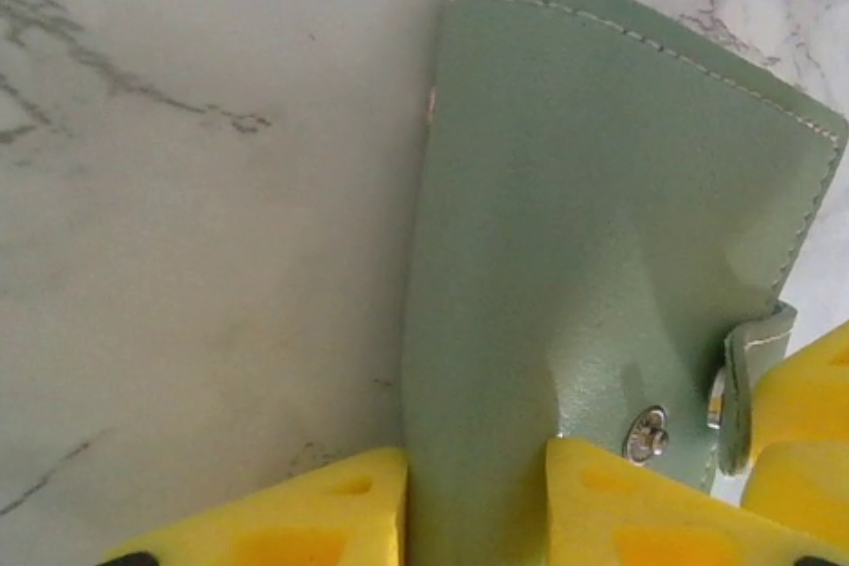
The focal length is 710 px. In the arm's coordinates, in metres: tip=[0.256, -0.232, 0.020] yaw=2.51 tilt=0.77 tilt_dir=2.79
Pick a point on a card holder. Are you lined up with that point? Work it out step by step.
Card holder: at (595, 287)
Where the gripper would land if it went straight down: (473, 483)
Offset right in the image ≈ 0.010 m
Offset up in the image ≈ 0.029 m
Image right, in the arm's axes = (cos(yaw), sin(yaw)) = (cos(2.51), sin(2.51)) = (-0.807, 0.590)
Image up, in the arm's axes = (-sin(yaw), cos(yaw)) = (-0.590, -0.807)
Move = offset right × image right + offset up × image up = 0.010 × (-0.807, 0.590) + 0.029 × (-0.590, -0.807) = (-0.025, -0.018) m
Goal = tip + move = (0.256, -0.232) + (-0.025, -0.018) = (0.231, -0.250) m
Length of the move = √((-0.025)² + (-0.018)²) = 0.031 m
Lined up (within 0.02 m)? 0.031 ≥ 0.02, so no
